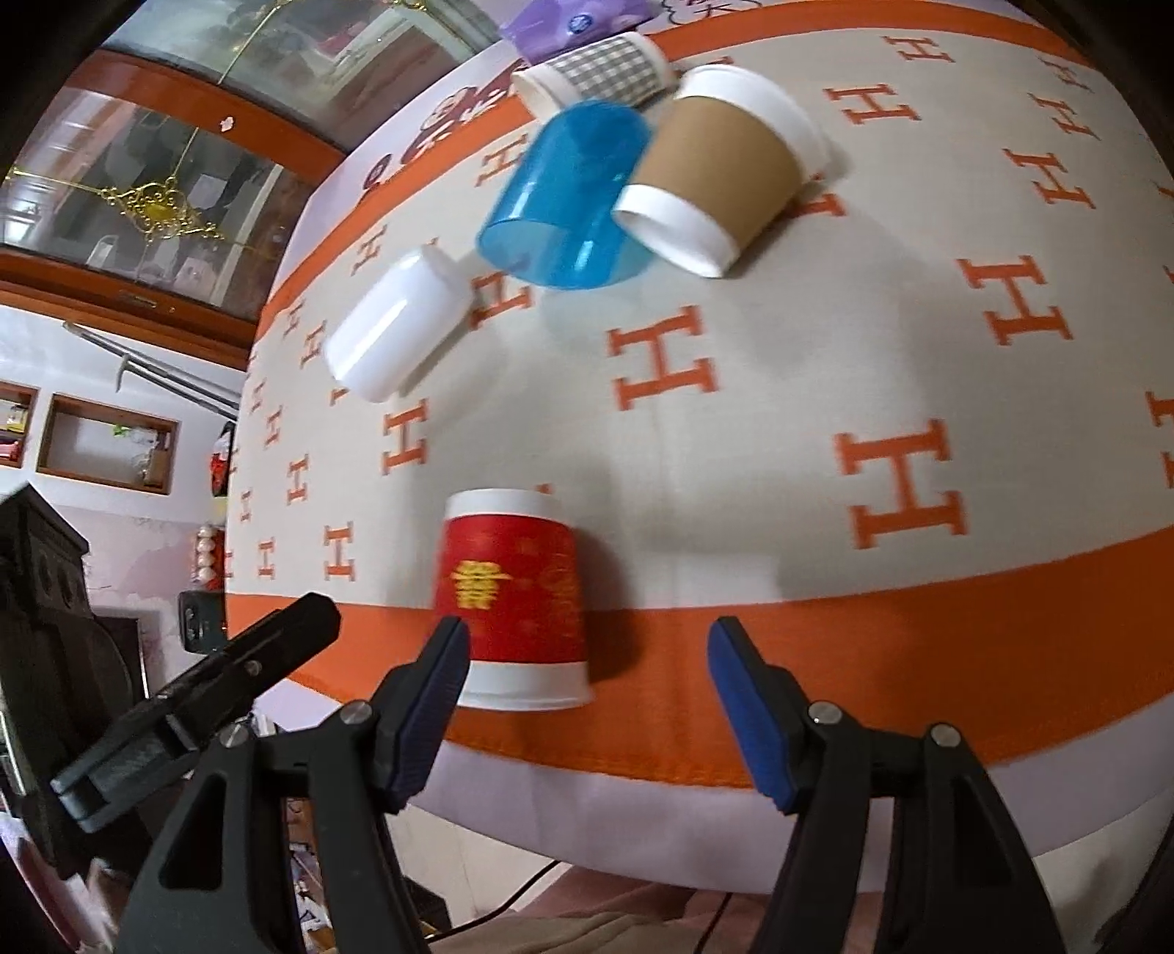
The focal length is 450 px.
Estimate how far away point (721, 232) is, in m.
0.14
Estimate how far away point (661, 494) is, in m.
0.18
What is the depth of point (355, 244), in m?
0.39
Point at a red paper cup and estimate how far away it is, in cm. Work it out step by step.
Location: (507, 574)
Endpoints: (435, 608), (580, 592)
Span in the image = √((580 - 435)² + (608 - 592)²) = 146 px
Physical span ≈ 5.4 cm
Depth = focal length × physical span / span in the image = 450 × 5.4 / 146 = 16.6 cm
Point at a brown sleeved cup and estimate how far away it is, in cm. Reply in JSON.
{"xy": [735, 147], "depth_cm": 12.4}
